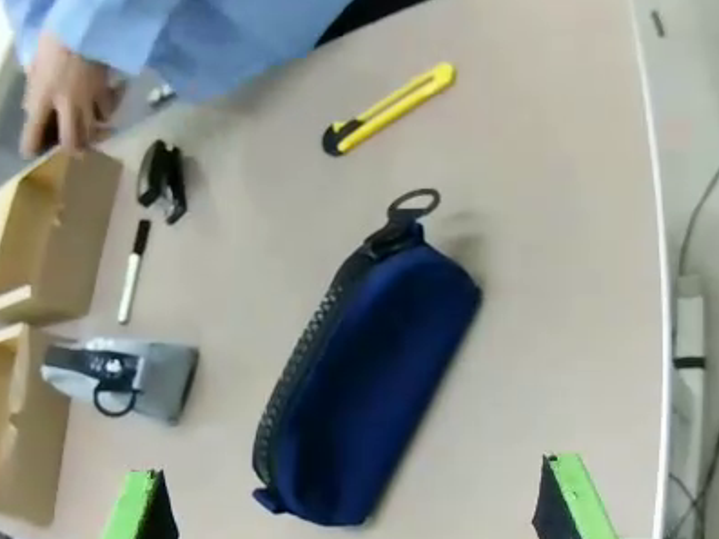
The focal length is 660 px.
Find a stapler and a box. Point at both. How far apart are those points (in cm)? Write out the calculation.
Stapler: pixel (162, 166), depth ≈ 79.1 cm
Box: pixel (26, 225), depth ≈ 99.2 cm
Offset across the image ≈ 27.9 cm
Depth offset = 99.2 - 79.1 = 20.1 cm
Straight-line distance = sqrt(offset across the image^2 + depth offset^2) = sqrt(27.9^2 + 20.1^2) = 34.4 cm
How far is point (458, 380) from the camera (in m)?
0.46
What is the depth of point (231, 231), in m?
0.70
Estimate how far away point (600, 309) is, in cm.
40.9
